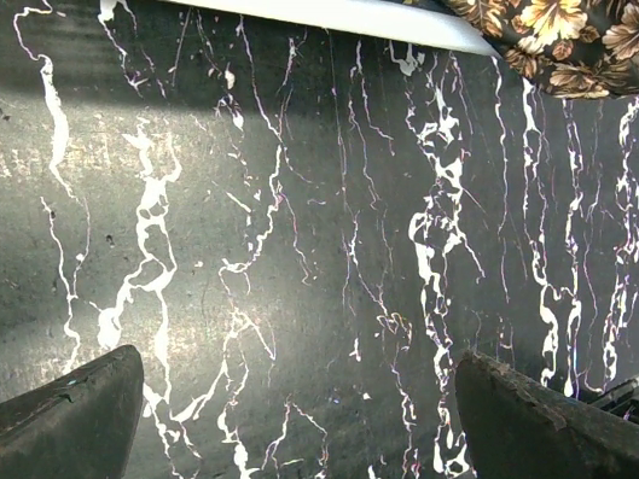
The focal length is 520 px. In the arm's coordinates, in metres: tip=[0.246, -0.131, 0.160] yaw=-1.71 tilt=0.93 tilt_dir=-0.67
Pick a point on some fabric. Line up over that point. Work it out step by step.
Fabric: pixel (594, 48)
Where the gripper would land: (143, 302)
Error right in the picture ~ 0.153 m
Error up in the picture ~ 0.114 m
Picture right, in the arm's axes = (cos(yaw), sin(yaw)) = (cos(-1.71), sin(-1.71)) = (-0.139, -0.990)
Picture up, in the arm's axes = (-sin(yaw), cos(yaw)) = (0.990, -0.139)
Move = error right * picture right + error up * picture up = 0.153 * (-0.139, -0.990) + 0.114 * (0.990, -0.139) = (0.092, -0.167) m
Target = tip + move = (0.246, -0.131) + (0.092, -0.167) = (0.338, -0.298) m
Length of the move = sqrt(0.092**2 + (-0.167)**2) = 0.191 m
Lined up before the move (within 0.02 m)? 0.191 >= 0.02, so no
